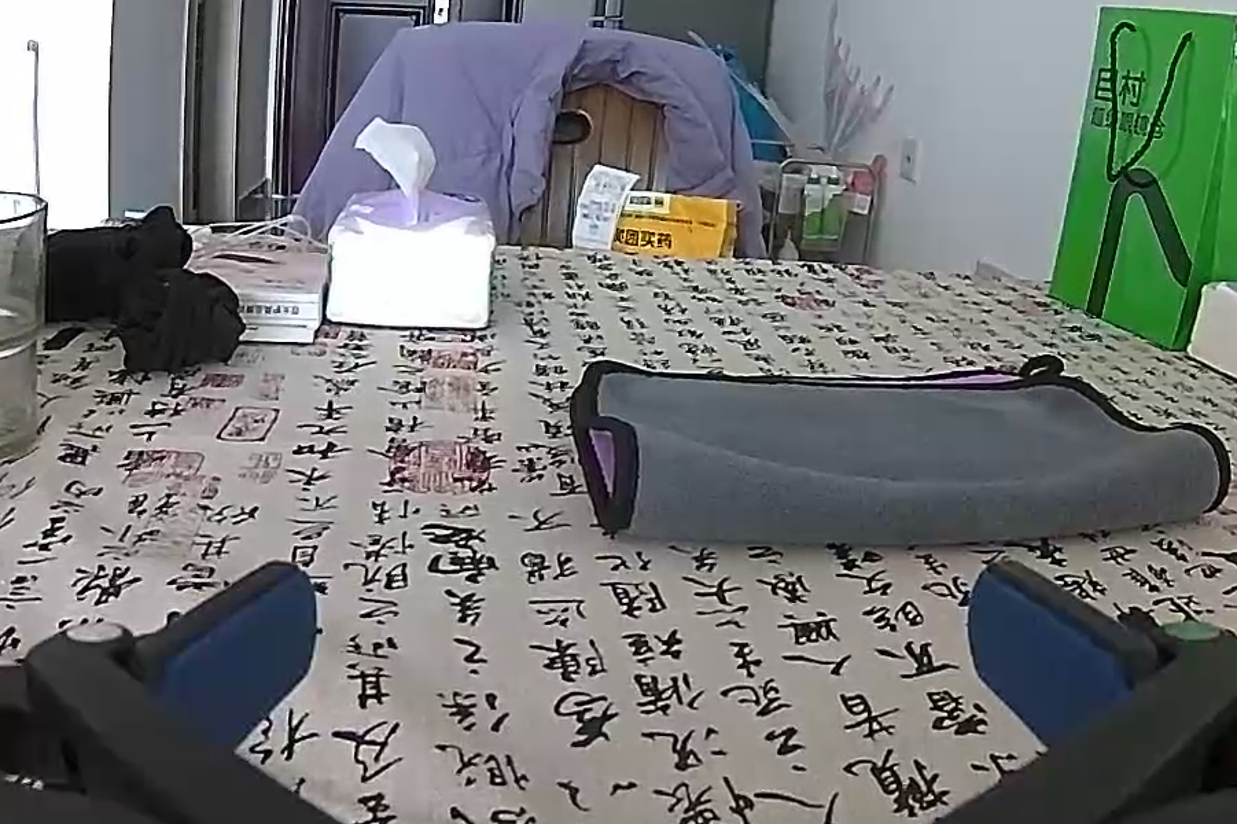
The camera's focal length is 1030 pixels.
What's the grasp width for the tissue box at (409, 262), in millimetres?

About 100 mm.

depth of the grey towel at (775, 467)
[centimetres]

About 40.3 cm.

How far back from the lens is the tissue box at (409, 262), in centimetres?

About 61.5 cm.

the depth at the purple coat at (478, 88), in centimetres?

About 123.0 cm.

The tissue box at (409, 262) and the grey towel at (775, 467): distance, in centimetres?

About 30.1 cm.

